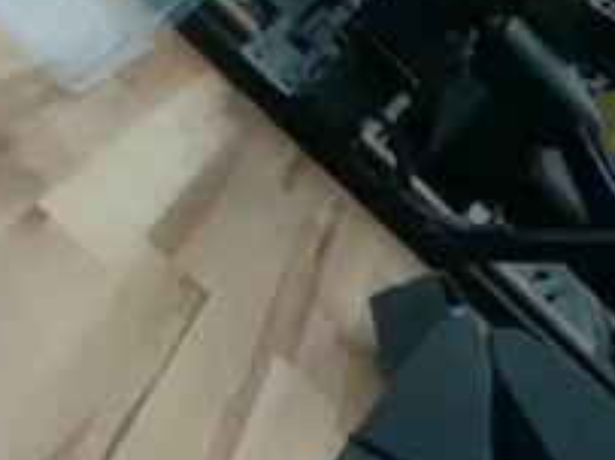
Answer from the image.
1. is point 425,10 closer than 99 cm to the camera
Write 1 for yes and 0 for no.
1
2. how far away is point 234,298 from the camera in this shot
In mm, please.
501 mm
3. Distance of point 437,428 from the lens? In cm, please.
7.8 cm
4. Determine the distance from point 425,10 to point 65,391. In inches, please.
18.5 in
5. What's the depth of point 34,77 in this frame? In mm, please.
506 mm
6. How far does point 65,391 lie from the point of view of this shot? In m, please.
0.356 m
